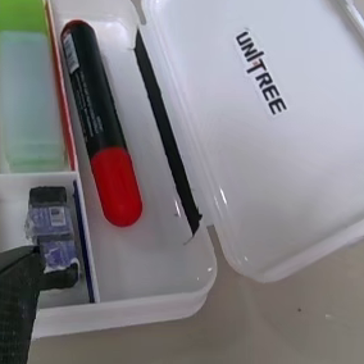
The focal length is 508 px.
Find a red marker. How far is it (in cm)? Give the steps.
Position in the image: (96, 119)
Edge pixels: (81, 130), (118, 119)
Size in pixels = √((118 − 81)² + (130 − 119)²) = 39 px
Actual size ≈ 1.7 cm
Distance = focal length × actual size / size in pixels = 508 × 1.7 / 39 = 22.1 cm
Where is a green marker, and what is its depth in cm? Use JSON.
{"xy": [24, 77], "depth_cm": 24.4}
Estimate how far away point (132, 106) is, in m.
0.26
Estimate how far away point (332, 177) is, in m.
0.18
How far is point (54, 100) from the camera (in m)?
0.24
